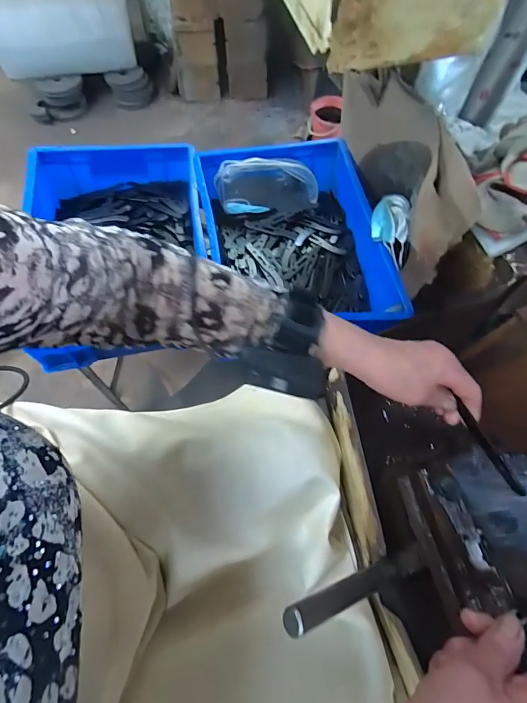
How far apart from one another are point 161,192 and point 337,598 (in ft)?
2.532

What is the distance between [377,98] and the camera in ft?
1.860

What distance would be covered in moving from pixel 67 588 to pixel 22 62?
237.0 centimetres

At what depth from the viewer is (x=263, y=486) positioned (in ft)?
1.337

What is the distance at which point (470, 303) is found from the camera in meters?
0.528

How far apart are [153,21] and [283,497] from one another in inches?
97.53

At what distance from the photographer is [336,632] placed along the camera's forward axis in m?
0.392

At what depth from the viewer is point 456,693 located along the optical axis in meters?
0.275

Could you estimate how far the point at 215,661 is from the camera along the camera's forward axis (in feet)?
1.243

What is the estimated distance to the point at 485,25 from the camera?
1.224 feet

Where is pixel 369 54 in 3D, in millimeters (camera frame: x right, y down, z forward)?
(115, -322, 379)

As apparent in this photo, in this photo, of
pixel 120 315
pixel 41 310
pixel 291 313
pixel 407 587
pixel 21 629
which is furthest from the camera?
pixel 407 587

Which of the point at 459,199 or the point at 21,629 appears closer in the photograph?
the point at 21,629

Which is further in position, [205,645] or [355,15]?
[205,645]

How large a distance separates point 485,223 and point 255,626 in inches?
20.66

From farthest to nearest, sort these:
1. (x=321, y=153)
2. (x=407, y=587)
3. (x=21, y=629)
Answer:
1. (x=321, y=153)
2. (x=407, y=587)
3. (x=21, y=629)

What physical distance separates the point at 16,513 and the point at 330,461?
314mm

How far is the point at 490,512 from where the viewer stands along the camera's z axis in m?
0.482

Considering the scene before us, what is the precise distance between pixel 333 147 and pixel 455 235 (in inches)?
15.85

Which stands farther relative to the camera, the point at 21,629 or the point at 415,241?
the point at 415,241

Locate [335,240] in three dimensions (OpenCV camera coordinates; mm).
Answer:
(143, -222, 723)

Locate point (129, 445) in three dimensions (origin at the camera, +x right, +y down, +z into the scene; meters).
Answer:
(-0.137, 0.094, 0.399)

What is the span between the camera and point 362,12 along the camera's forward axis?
1.088 ft
